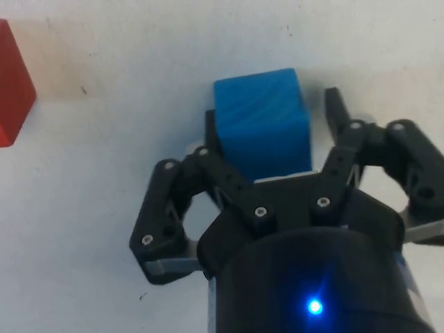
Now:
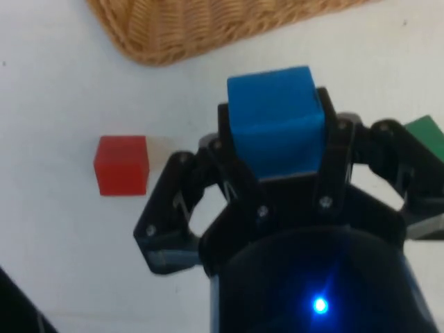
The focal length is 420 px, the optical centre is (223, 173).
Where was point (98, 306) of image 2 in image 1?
[32, 322]
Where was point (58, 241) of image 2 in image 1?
out of view
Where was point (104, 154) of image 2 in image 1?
out of view
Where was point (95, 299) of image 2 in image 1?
[23, 312]
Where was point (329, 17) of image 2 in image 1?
out of view
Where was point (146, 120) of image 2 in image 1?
out of view
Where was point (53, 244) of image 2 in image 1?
out of view
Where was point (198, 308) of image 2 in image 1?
[180, 320]
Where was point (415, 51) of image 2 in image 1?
out of view
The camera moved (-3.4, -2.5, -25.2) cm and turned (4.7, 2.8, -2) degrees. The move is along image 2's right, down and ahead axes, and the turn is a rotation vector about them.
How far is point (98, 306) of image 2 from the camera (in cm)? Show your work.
Same point in image 1: (32, 322)
Lens distortion: small
With the camera's turn undone = (32, 322) rotated by (-4.7, -2.8, 2) degrees = (-6, 359)
Parallax in x = -6 - 98 = -104 px
Pixels from centre = -6 - 223 = -229 px
Depth = (focal length * move right - pixels from centre * move ahead) / parallax = (420 * (-3.4) - (-229) * (-25.2)) / (-104) = (-1428 - 5770.8) / (-104) = -7198.8 / (-104) = 69.2 cm
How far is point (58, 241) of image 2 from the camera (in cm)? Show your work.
Same point in image 1: out of view, so can't triangulate
Depth by eye ~ 58.2 cm
